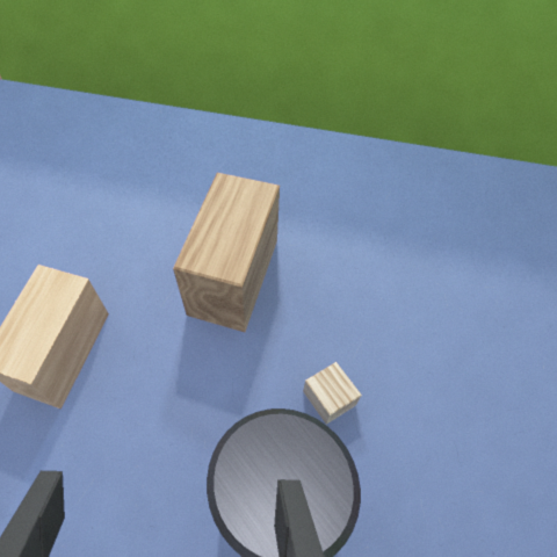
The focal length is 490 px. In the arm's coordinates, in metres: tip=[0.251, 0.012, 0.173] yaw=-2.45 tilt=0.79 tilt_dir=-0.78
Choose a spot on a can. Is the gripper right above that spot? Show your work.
Can: pixel (274, 457)
Where the gripper would land if it went straight down: (219, 540)
Error right in the picture ~ 0.033 m
Error up in the picture ~ 0.031 m
Picture right, in the arm's axes = (cos(yaw), sin(yaw)) = (cos(-2.45), sin(-2.45)) = (-0.770, -0.638)
Picture up, in the arm's axes = (-sin(yaw), cos(yaw)) = (0.638, -0.770)
Move = error right * picture right + error up * picture up = 0.033 * (-0.770, -0.638) + 0.031 * (0.638, -0.770) = (-0.006, -0.045) m
Target = tip + move = (0.251, 0.012) + (-0.006, -0.045) = (0.245, -0.033) m
Length of the move = sqrt((-0.006)**2 + (-0.045)**2) = 0.045 m
Lined up (within 0.02 m)? 0.045 >= 0.02, so no
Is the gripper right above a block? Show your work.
Block: pixel (331, 392)
Where the gripper would land if it went straight down: (219, 540)
Error right in the picture ~ 0.077 m
Error up in the picture ~ 0.091 m
Picture right, in the arm's axes = (cos(yaw), sin(yaw)) = (cos(-2.45), sin(-2.45)) = (-0.770, -0.638)
Picture up, in the arm's axes = (-sin(yaw), cos(yaw)) = (0.638, -0.770)
Move = error right * picture right + error up * picture up = 0.077 * (-0.770, -0.638) + 0.091 * (0.638, -0.770) = (-0.001, -0.119) m
Target = tip + move = (0.251, 0.012) + (-0.001, -0.119) = (0.250, -0.107) m
Length of the move = sqrt((-0.001)**2 + (-0.119)**2) = 0.119 m
Lined up (within 0.02 m)? 0.119 >= 0.02, so no
